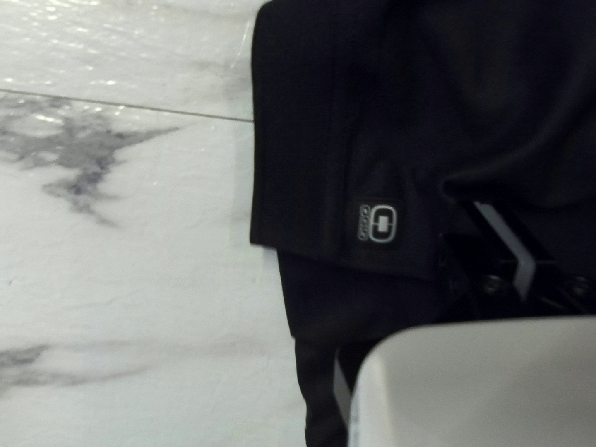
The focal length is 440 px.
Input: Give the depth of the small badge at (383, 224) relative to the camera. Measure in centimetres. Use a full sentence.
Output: In camera coordinates, the small badge at (383, 224) has a depth of 19.3 cm.
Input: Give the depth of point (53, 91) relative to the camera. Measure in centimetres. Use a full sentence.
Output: In camera coordinates, point (53, 91) has a depth of 17.8 cm.
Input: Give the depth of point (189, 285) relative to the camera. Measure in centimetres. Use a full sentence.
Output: In camera coordinates, point (189, 285) has a depth of 21.2 cm.
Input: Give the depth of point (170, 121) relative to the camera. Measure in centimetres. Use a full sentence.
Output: In camera coordinates, point (170, 121) has a depth of 18.6 cm.
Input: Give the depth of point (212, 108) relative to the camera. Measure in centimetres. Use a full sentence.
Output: In camera coordinates, point (212, 108) has a depth of 18.5 cm.
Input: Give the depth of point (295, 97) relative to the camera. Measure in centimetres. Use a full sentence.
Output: In camera coordinates, point (295, 97) has a depth of 17.9 cm.
